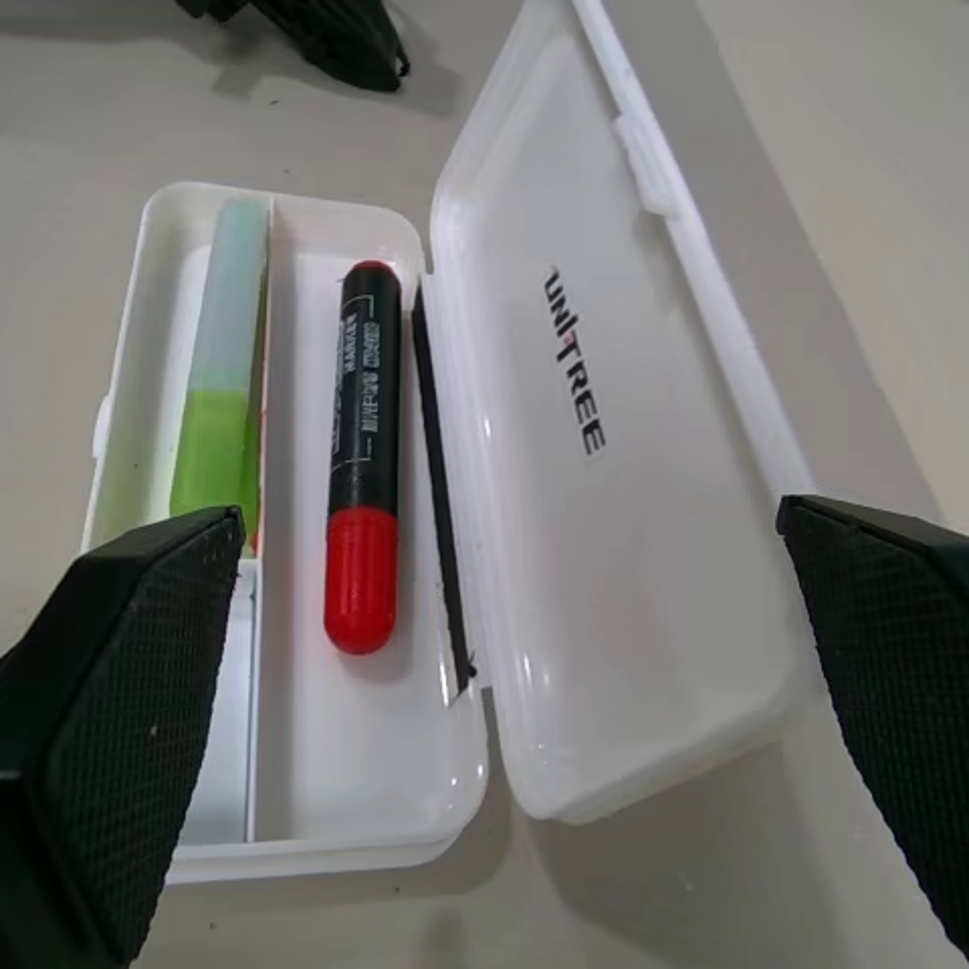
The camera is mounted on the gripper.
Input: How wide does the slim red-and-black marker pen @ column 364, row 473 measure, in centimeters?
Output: 1.7
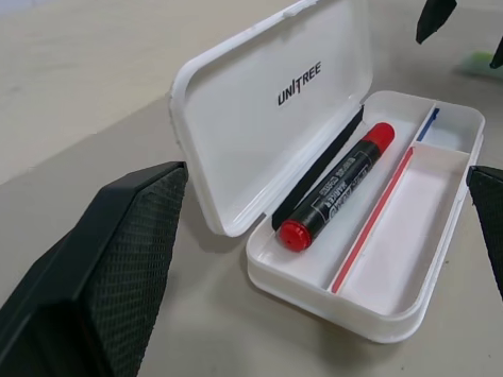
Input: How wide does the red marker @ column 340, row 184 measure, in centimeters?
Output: 1.6
